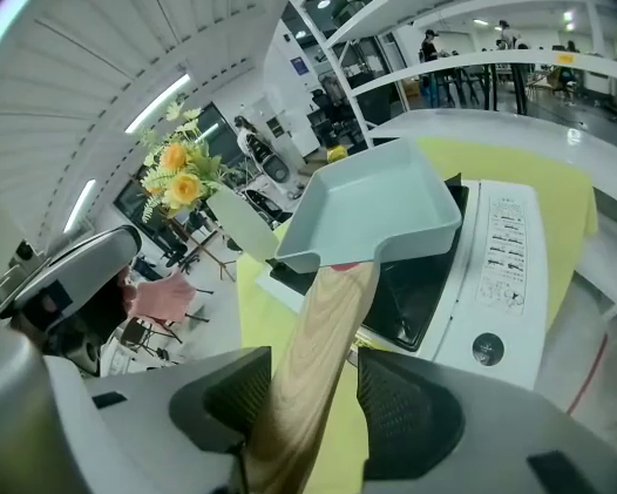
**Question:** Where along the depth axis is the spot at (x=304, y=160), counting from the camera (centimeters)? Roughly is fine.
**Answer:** About 393 centimeters.

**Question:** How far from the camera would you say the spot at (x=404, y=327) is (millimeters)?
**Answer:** About 115 millimeters.

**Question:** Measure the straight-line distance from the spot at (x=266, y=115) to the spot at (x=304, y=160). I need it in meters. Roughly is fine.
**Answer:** About 1.26 meters.

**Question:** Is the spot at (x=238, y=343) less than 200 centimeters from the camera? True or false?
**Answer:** True.

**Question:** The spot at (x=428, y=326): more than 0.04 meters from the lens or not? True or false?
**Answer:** True.

